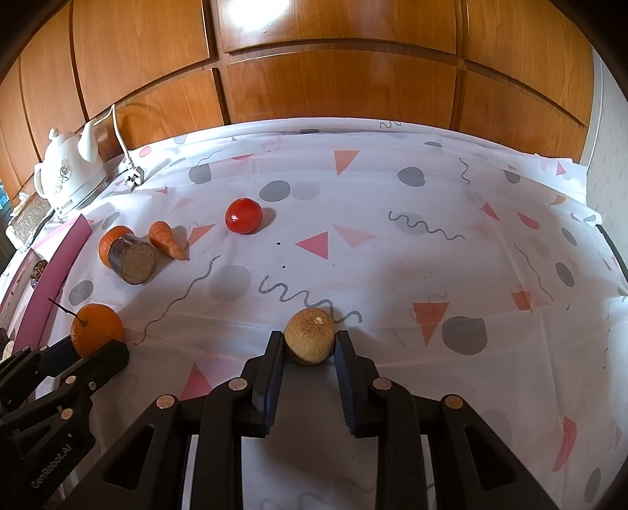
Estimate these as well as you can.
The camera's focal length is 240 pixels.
Q1. To get to the tomato at 243,216, must the patterned cloth at 463,261 move right or left in the picture?
A1. Left.

Q2. So the gripper opens to 1 centimeter. Is the small tan round fruit at 308,333 too wide for it? Reply YES or NO.
A2. YES.

Q3. Would a person carrying the carrot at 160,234 over to the small tan round fruit at 308,333 have to move it toward the right or the left side of the photo?
A3. Right.

Q4. Taking the orange at 118,231 as the fixed target, in which direction, right or left, must the patterned cloth at 463,261 travel within the frame?
A4. Left.

Q5. Determine whether the carrot is down or up from the small tan round fruit at 308,333 in the image.
A5. Up.

